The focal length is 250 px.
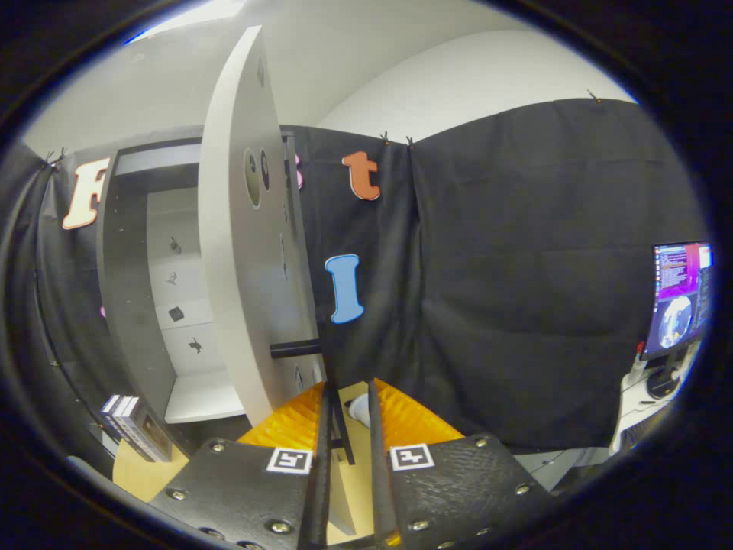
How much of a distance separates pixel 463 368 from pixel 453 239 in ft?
2.48

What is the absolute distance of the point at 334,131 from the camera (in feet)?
3.46

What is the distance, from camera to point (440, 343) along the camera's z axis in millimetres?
1257

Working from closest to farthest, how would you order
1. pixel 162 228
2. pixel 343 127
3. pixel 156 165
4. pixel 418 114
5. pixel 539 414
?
1. pixel 156 165
2. pixel 162 228
3. pixel 539 414
4. pixel 418 114
5. pixel 343 127

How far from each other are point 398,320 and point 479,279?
1.553ft

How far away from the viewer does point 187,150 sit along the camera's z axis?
345 millimetres

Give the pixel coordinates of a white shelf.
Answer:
(204, 397)

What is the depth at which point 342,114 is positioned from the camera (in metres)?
1.94

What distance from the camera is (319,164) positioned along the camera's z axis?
1.01 m

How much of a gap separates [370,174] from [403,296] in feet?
2.40

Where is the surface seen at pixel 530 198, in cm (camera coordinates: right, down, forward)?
(68.7, -36.9, 84.1)

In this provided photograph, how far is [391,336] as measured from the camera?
1.24 meters

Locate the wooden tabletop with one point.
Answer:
(139, 470)

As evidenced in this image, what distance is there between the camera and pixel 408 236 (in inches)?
50.91

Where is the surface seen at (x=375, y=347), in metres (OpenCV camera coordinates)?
(0.047, 0.414, 1.193)

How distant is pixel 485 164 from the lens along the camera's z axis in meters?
0.97

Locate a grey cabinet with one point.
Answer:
(120, 305)

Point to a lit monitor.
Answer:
(679, 298)

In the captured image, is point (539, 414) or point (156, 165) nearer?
point (156, 165)

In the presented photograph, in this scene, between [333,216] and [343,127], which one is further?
[343,127]

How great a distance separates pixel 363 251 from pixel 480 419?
1.22 m
